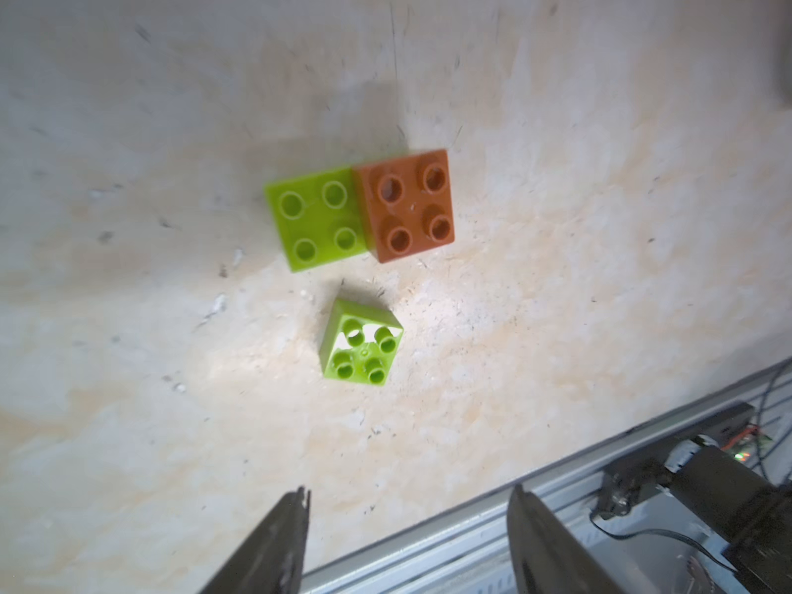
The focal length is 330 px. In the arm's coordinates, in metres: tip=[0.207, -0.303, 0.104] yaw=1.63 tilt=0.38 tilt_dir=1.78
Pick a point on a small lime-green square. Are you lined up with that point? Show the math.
Small lime-green square: pixel (361, 342)
Spot straight below the gripper: (345, 370)
Error right in the image ≈ 0.008 m
Error up in the image ≈ 0.012 m
Image right, in the arm's axes = (cos(yaw), sin(yaw)) = (cos(1.63), sin(1.63)) = (-0.059, 0.998)
Image up, in the arm's axes = (-sin(yaw), cos(yaw)) = (-0.998, -0.059)
Move = error right × image right + error up × image up = 0.008 × (-0.059, 0.998) + 0.012 × (-0.998, -0.059) = (-0.012, 0.007) m
New position = tip + move = (0.207, -0.303) + (-0.012, 0.007) = (0.195, -0.296) m
Distance to move = √((-0.012)² + 0.007²) = 0.014 m
Lined up (within 0.02 m)? 0.014 < 0.02, so yes
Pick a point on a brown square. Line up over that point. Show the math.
Brown square: pixel (404, 206)
Spot straight below the gripper: (345, 370)
Error right in the image ≈ 0.020 m
Error up in the image ≈ 0.069 m
Image right, in the arm's axes = (cos(yaw), sin(yaw)) = (cos(1.63), sin(1.63)) = (-0.059, 0.998)
Image up, in the arm's axes = (-sin(yaw), cos(yaw)) = (-0.998, -0.059)
Move = error right × image right + error up × image up = 0.020 × (-0.059, 0.998) + 0.069 × (-0.998, -0.059) = (-0.070, 0.016) m
New position = tip + move = (0.207, -0.303) + (-0.070, 0.016) = (0.137, -0.287) m
Distance to move = √((-0.070)² + 0.016²) = 0.072 m
Lined up to begin with (within 0.02 m)? 0.072 ≥ 0.02, so no
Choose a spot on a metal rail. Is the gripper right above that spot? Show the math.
Metal rail: pixel (453, 534)
Spot straight below the gripper: (345, 370)
Error right in the image ≈ 0.080 m
Error up in the image ≈ -0.176 m
Image right, in the arm's axes = (cos(yaw), sin(yaw)) = (cos(1.63), sin(1.63)) = (-0.059, 0.998)
Image up, in the arm's axes = (-sin(yaw), cos(yaw)) = (-0.998, -0.059)
Move = error right × image right + error up × image up = 0.080 × (-0.059, 0.998) + (-0.176) × (-0.998, -0.059) = (0.171, 0.090) m
New position = tip + move = (0.207, -0.303) + (0.171, 0.090) = (0.378, -0.213) m
Distance to move = √(0.171² + 0.090²) = 0.193 m
Lined up (within 0.02 m)? 0.193 ≥ 0.02, so no
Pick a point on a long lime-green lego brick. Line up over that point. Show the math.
Long lime-green lego brick: pixel (309, 221)
Spot straight below the gripper: (345, 370)
Error right in the image ≈ -0.009 m
Error up in the image ≈ 0.064 m
Image right, in the arm's axes = (cos(yaw), sin(yaw)) = (cos(1.63), sin(1.63)) = (-0.059, 0.998)
Image up, in the arm's axes = (-sin(yaw), cos(yaw)) = (-0.998, -0.059)
Move = error right × image right + error up × image up = -0.009 × (-0.059, 0.998) + 0.064 × (-0.998, -0.059) = (-0.063, -0.013) m
New position = tip + move = (0.207, -0.303) + (-0.063, -0.013) = (0.144, -0.316) m
Distance to move = √((-0.063)² + (-0.013)²) = 0.064 m
Lined up to begin with (within 0.02 m)? 0.064 ≥ 0.02, so no
